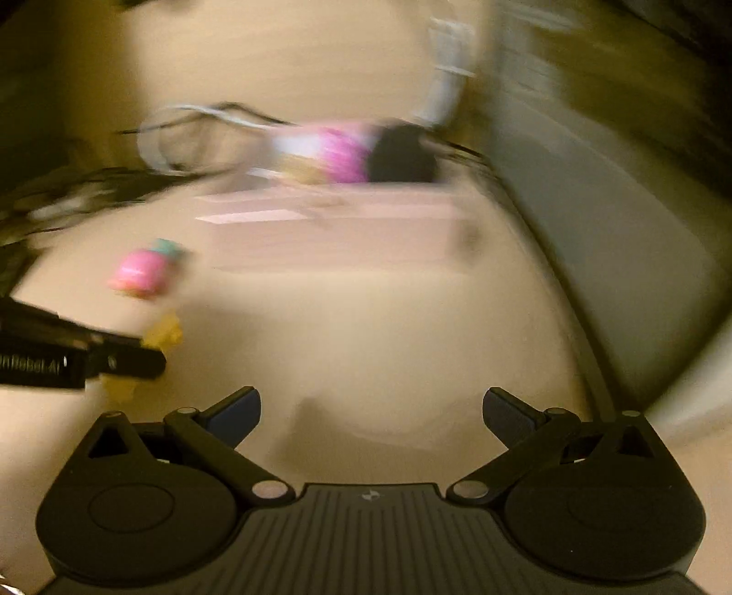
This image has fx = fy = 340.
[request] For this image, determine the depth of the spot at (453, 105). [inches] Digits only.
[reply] 14.2
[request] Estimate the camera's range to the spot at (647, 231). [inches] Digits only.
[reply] 4.7
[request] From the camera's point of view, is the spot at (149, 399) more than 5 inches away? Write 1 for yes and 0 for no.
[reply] 1
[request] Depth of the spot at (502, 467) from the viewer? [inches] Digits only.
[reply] 2.4
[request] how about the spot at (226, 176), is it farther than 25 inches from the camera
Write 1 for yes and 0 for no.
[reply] 0
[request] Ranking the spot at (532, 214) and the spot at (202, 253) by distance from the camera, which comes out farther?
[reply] spot at (202, 253)
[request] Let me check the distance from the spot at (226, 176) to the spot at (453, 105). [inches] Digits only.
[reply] 11.1
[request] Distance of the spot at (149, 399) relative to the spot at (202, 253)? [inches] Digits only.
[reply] 5.9
